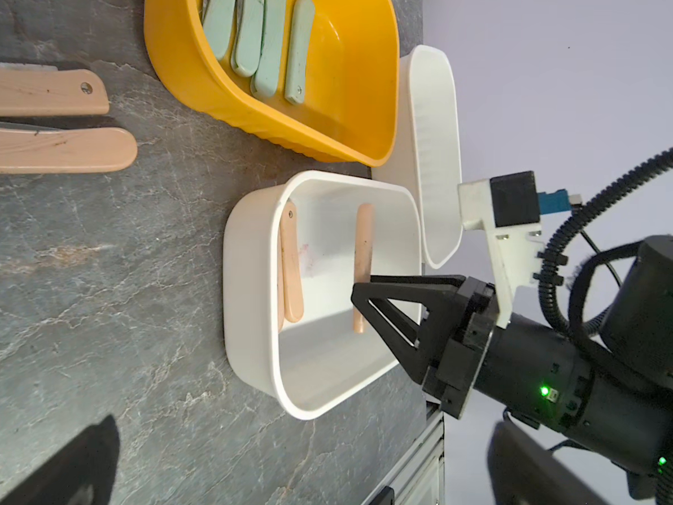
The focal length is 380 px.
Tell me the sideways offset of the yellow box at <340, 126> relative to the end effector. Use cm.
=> 5.2 to the right
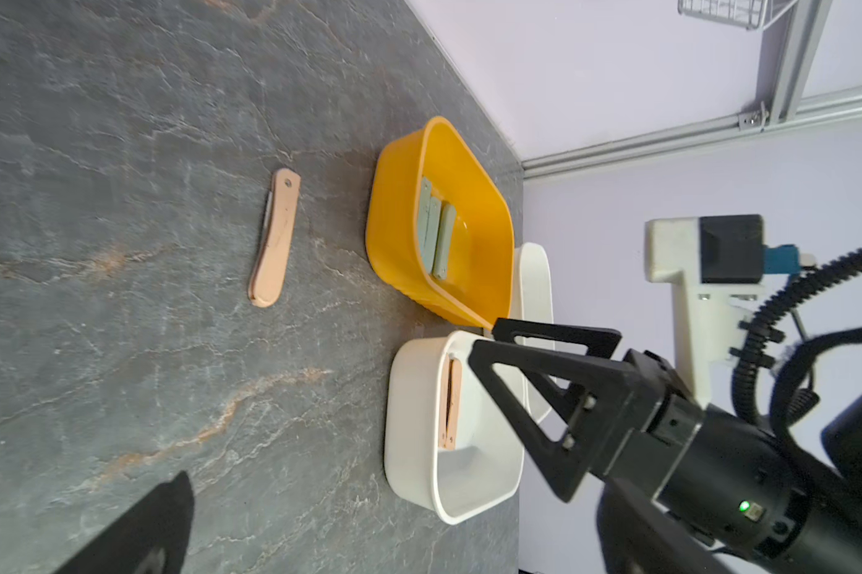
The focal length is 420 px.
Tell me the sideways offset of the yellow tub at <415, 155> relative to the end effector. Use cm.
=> 3.1 to the right
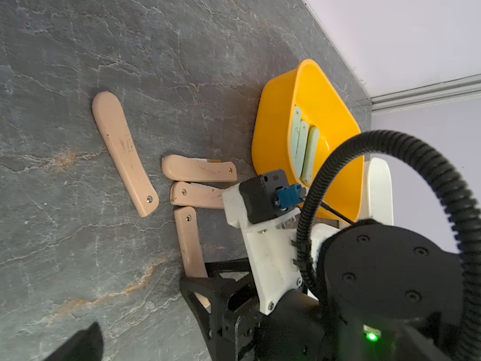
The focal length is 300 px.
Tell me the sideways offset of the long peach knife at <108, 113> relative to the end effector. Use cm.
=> 10.1 to the left
